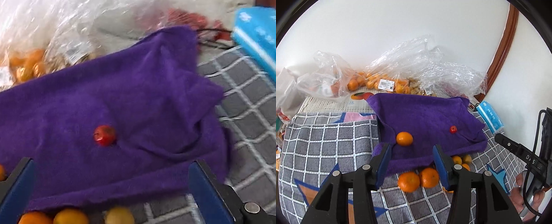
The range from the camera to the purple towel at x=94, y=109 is 11.5 inches.
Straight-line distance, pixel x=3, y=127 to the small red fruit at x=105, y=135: 7.3 inches.
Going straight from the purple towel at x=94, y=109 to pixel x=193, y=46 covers 7.0 inches.
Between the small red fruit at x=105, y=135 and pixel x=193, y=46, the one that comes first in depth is the small red fruit at x=105, y=135.
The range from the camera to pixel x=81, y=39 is 13.1 inches.
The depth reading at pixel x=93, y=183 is 8.8 inches.
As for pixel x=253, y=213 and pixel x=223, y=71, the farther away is pixel x=223, y=71.
